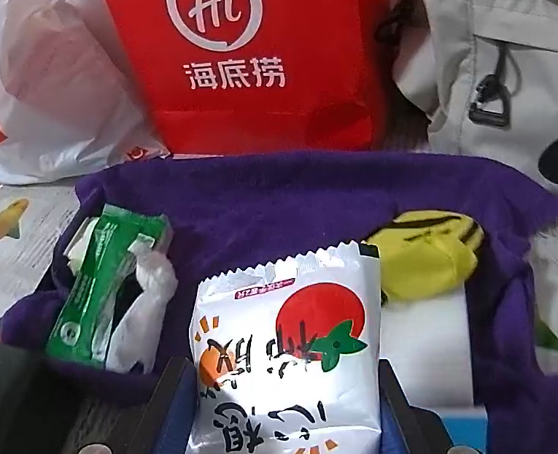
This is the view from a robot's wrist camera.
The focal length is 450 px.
Q1. What's the range from the camera to the white snack packet seen at (289, 366)? Write numbers in words.
A1. one hundred four millimetres

Q2. Is it the case that the point at (297, 86) is closer to the camera than the point at (147, 421)? Write 1 for yes and 0 for no.
A2. 0

Q3. Which object lies further away from the lens, the point at (213, 241) or the point at (13, 251)?
A3. the point at (13, 251)

Q4. Please tell me the depth of the point at (289, 355) as seen from the camera. Write numbers in words.
A4. one hundred five millimetres

Q5. Camera distance of the point at (277, 141)? Write numbers in words.
A5. four hundred one millimetres

